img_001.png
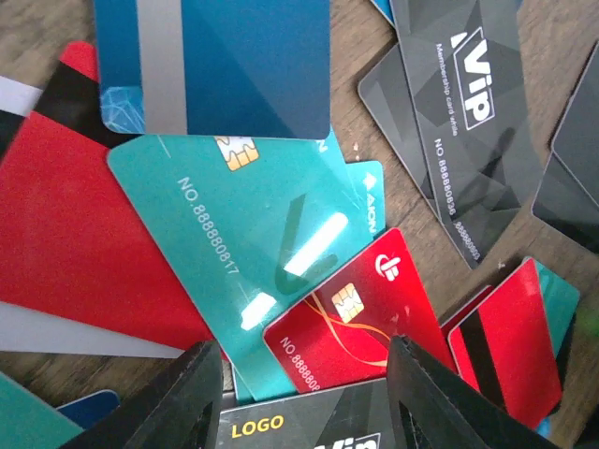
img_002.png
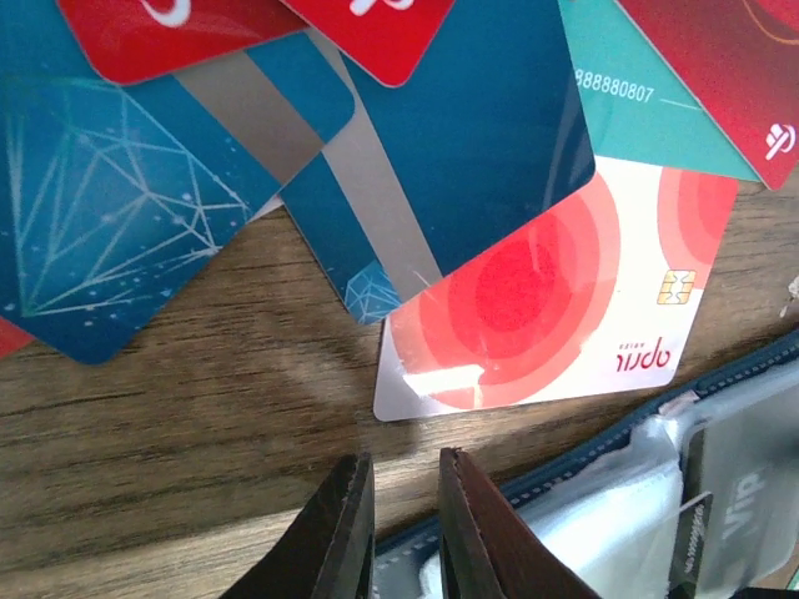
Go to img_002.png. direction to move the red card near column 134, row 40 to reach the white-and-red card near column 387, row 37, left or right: right
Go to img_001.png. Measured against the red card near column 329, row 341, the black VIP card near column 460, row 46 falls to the right in the image.
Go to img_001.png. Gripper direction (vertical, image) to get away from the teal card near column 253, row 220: down.
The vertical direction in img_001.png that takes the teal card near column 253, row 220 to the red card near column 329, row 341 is down.
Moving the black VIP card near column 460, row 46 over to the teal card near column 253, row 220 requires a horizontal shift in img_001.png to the left.
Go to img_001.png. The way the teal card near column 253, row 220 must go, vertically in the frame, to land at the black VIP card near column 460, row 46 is up.
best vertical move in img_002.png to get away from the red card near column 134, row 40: down
